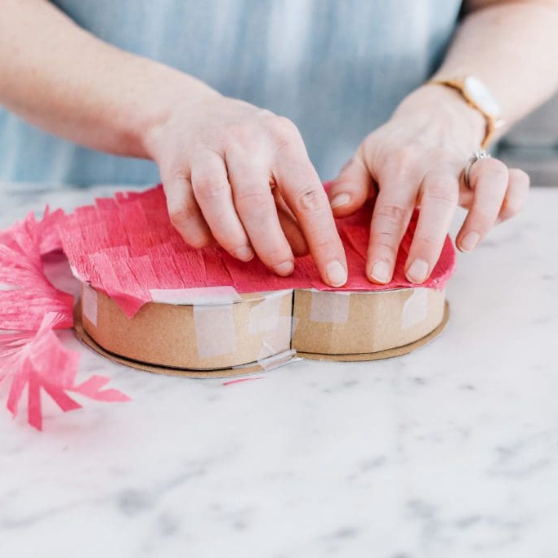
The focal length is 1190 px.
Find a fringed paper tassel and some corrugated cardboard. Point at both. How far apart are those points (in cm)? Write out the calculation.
Fringed paper tassel: pixel (32, 326), depth ~ 81.8 cm
Corrugated cardboard: pixel (251, 345), depth ~ 79.4 cm
Difference in the image plane ~ 15.3 cm
Depth difference = 81.8 - 79.4 = 2.4 cm
Distance = sqrt(difference in the image plane**2 + depth difference**2) = sqrt(15.3**2 + 2.4**2) = 15.5 cm
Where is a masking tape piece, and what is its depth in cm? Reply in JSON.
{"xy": [195, 295], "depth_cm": 77.7}
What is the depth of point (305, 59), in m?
1.146
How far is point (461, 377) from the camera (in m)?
0.798
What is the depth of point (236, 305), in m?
0.777
